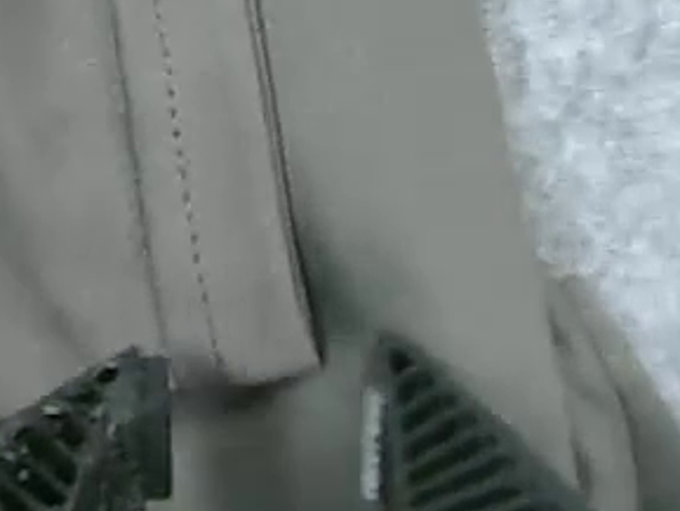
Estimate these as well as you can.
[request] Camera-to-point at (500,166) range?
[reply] 14.3 cm.
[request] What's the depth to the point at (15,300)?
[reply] 13.9 cm.
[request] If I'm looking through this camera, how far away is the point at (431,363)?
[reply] 12.5 cm.
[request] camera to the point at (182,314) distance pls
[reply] 14.0 cm.
